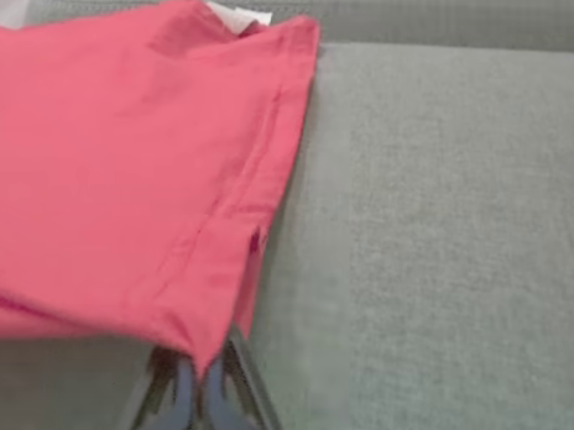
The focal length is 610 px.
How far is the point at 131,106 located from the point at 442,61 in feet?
0.539

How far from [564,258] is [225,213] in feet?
0.362

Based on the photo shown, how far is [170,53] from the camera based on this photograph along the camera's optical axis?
0.296m

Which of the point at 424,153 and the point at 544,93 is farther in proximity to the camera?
the point at 544,93

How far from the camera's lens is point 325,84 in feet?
0.988

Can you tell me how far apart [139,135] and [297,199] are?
0.063 m

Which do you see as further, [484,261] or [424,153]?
[424,153]

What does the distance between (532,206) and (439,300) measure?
61 mm

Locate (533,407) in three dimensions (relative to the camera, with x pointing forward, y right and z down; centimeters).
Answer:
(16.7, 6.5, 5.1)

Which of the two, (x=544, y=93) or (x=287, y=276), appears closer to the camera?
(x=287, y=276)

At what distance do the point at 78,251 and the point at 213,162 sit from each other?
0.068 metres

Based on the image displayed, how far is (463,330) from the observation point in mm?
185

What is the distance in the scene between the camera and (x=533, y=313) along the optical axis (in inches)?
7.54

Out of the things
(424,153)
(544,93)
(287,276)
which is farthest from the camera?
(544,93)

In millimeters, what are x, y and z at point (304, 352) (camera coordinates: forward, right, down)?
(176, 5, 40)

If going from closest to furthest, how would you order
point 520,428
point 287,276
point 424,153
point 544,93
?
point 520,428
point 287,276
point 424,153
point 544,93

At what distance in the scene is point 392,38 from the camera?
48.2cm

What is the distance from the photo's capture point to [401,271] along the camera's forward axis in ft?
0.663

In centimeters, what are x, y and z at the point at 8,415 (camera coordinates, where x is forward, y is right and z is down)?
(15.6, -7.7, 5.6)

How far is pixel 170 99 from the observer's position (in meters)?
0.252

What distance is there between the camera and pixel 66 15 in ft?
1.697

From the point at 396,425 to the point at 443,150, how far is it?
0.129 m

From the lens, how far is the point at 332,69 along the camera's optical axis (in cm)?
31.6
